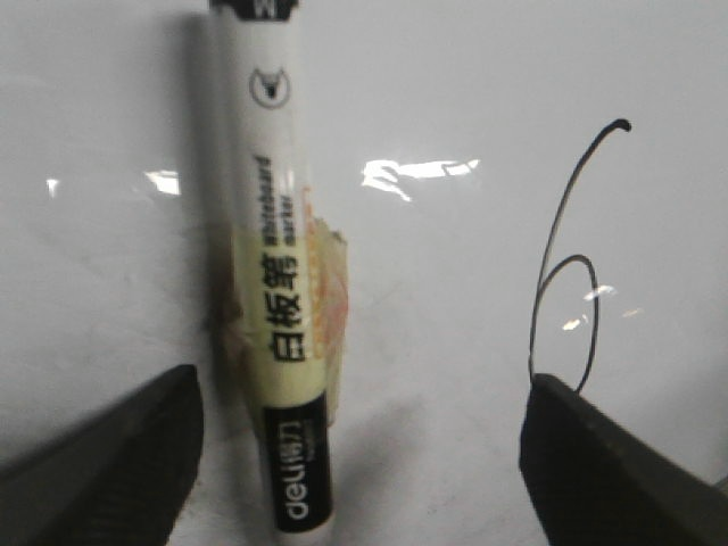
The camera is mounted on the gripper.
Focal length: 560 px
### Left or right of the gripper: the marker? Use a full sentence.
Relative to my fingers, the marker is on my left.

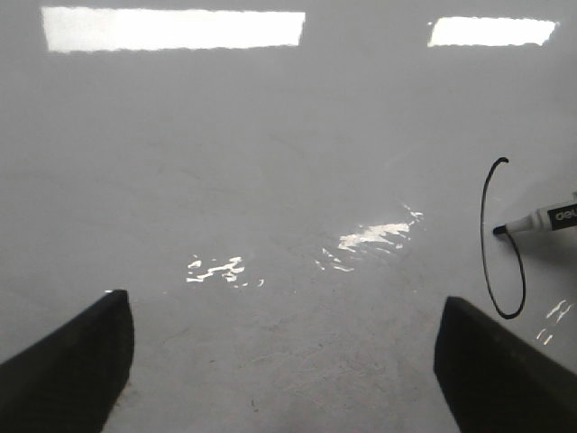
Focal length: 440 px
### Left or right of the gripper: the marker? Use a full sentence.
Relative to my fingers, the marker is on my right.

